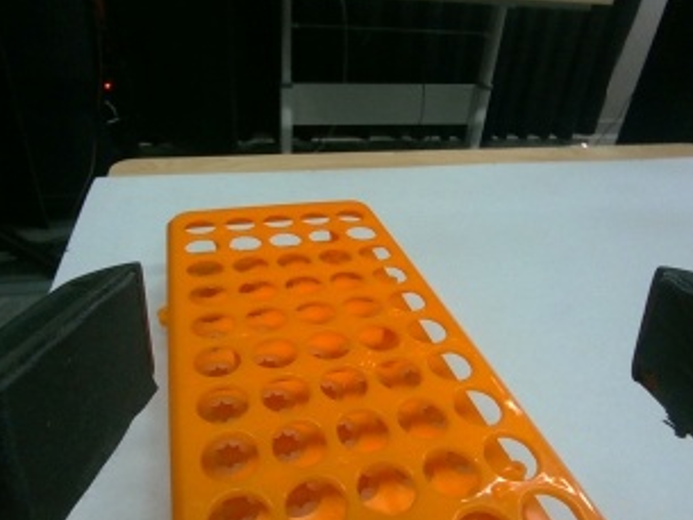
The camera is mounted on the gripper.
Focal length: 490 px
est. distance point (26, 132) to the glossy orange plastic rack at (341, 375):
136.1 centimetres
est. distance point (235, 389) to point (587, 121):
288.0 centimetres
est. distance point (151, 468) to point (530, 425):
15.4 centimetres
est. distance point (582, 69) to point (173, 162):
249.3 centimetres
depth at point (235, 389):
18.3 centimetres
